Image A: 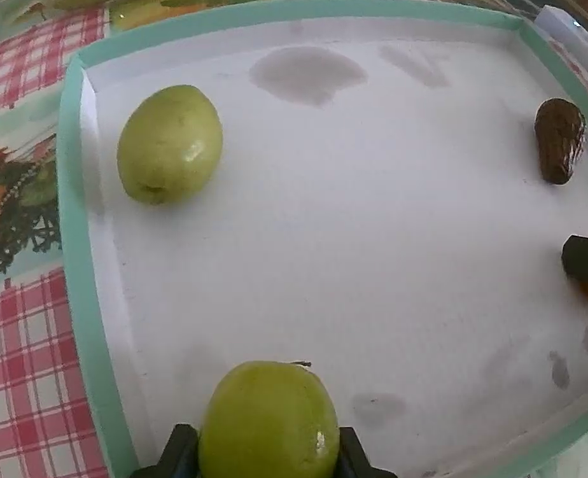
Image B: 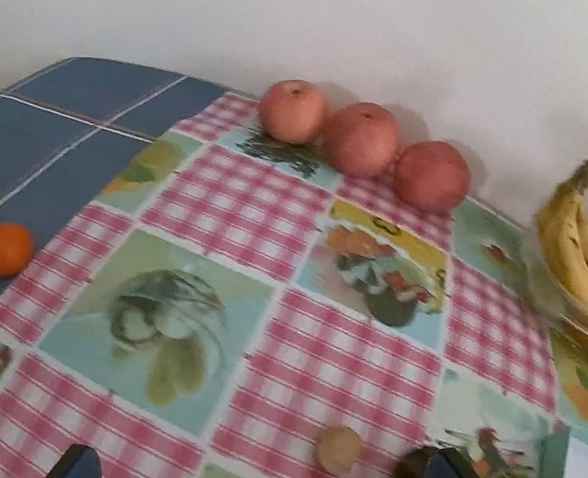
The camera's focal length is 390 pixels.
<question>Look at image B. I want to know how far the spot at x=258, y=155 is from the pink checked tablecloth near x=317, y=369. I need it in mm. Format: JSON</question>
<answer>{"estimate_mm": 219}</answer>
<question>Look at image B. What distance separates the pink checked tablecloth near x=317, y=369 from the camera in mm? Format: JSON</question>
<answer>{"estimate_mm": 233}</answer>
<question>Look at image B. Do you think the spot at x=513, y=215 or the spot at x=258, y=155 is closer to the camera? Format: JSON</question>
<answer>{"estimate": "spot at x=258, y=155"}</answer>
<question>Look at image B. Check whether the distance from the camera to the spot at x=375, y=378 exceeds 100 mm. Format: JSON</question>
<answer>{"estimate": true}</answer>
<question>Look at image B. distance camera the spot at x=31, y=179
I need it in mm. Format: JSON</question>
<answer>{"estimate_mm": 291}</answer>
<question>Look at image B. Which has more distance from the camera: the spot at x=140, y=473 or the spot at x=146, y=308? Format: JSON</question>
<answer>{"estimate": "spot at x=146, y=308"}</answer>
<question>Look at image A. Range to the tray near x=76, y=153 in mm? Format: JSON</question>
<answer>{"estimate_mm": 139}</answer>
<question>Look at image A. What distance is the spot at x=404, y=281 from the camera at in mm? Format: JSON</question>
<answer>{"estimate_mm": 146}</answer>
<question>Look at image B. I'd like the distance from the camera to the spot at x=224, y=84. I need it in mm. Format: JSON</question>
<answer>{"estimate_mm": 480}</answer>
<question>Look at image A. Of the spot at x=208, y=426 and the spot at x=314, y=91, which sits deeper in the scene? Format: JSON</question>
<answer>{"estimate": "spot at x=314, y=91"}</answer>
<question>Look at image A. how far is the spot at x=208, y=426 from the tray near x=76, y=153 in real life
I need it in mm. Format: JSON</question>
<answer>{"estimate_mm": 118}</answer>
